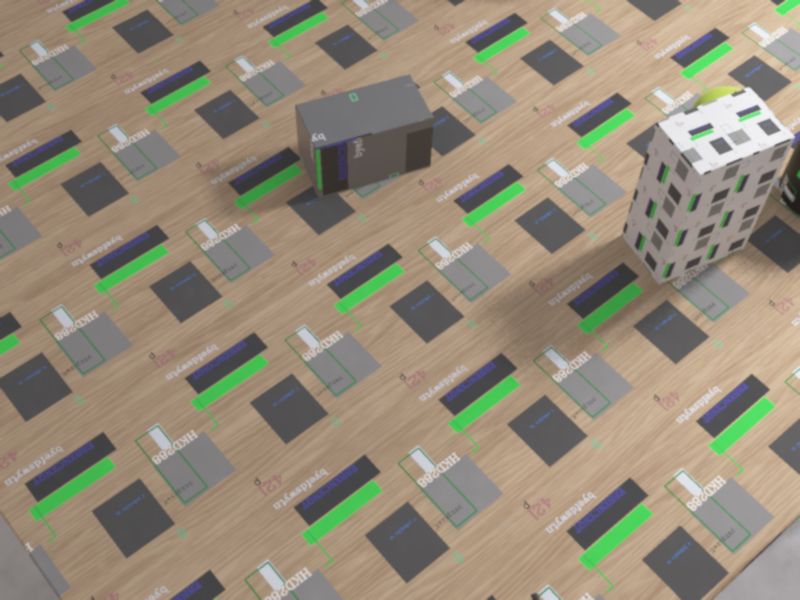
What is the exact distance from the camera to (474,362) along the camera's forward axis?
1.015 meters

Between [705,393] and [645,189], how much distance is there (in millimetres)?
192

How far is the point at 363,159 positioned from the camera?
43.01 inches

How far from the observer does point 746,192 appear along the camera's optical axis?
99.9 centimetres

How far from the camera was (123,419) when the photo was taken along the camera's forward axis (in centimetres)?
97.5

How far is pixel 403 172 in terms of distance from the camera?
1.133 metres

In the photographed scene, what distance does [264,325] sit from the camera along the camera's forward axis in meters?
1.032

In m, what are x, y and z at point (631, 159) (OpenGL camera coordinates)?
(0.238, 0.144, -1.154)

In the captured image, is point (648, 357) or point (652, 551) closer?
point (652, 551)

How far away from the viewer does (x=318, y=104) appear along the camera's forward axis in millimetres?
1087

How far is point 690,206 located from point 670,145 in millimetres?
56

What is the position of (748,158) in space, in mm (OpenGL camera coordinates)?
(295, 120, -950)

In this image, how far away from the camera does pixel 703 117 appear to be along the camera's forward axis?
3.180 ft

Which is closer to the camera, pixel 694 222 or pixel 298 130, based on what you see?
pixel 694 222

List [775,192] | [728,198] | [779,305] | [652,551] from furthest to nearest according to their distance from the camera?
[775,192], [779,305], [728,198], [652,551]

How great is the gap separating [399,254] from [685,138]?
0.949 feet

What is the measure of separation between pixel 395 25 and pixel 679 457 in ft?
1.918
